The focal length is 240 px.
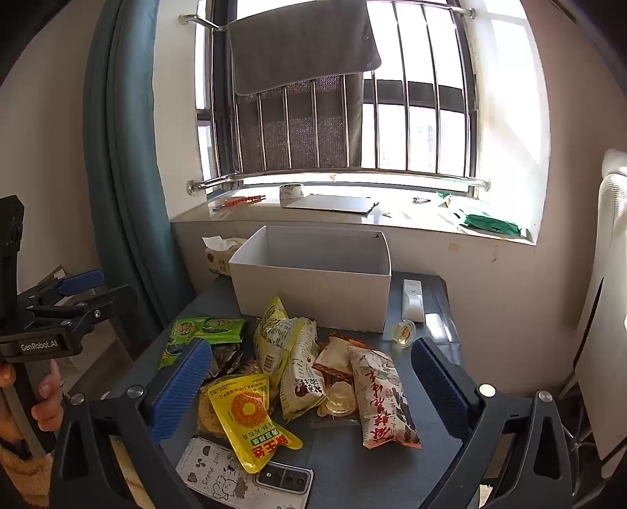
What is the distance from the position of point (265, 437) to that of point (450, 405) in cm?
23.5

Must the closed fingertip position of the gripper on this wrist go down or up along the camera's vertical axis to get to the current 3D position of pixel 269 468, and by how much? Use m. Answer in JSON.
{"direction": "down", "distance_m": 0.189}

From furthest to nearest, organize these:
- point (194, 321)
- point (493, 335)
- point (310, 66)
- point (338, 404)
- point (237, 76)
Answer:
point (237, 76) > point (310, 66) > point (493, 335) > point (194, 321) > point (338, 404)

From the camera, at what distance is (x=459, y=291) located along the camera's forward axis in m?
0.58

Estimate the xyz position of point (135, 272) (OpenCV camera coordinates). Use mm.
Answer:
(-615, 6, 700)

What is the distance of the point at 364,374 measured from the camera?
28.5 centimetres

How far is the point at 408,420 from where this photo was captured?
8.87 inches

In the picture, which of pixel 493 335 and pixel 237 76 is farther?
pixel 237 76

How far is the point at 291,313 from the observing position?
17.10 inches

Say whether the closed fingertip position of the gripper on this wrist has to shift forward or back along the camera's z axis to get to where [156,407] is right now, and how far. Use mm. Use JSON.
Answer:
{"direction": "back", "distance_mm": 69}

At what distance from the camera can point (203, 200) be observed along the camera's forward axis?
1006 mm

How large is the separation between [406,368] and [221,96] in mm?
1365

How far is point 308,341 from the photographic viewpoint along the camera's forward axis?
34.7cm

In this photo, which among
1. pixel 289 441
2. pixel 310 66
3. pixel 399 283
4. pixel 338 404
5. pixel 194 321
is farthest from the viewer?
pixel 310 66

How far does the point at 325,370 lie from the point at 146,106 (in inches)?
34.11

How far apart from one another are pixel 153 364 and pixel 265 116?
103.3 cm

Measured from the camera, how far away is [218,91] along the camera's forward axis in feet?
3.03

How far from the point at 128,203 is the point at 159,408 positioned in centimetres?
76.8

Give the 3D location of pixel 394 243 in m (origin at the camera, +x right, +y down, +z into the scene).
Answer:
(0.215, -0.067, 0.577)

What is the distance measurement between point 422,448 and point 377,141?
38.63 inches

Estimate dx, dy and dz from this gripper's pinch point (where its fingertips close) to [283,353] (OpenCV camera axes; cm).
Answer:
(-3.3, 7.1, 17.2)

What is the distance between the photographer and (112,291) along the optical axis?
0.13 metres

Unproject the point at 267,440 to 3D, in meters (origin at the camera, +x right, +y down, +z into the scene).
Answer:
(-0.047, 0.194, 0.223)

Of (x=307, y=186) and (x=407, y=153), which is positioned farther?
(x=307, y=186)

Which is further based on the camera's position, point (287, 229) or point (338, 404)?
point (287, 229)

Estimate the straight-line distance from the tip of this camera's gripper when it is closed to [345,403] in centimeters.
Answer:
19.8

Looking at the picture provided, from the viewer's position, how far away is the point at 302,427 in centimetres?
26.4
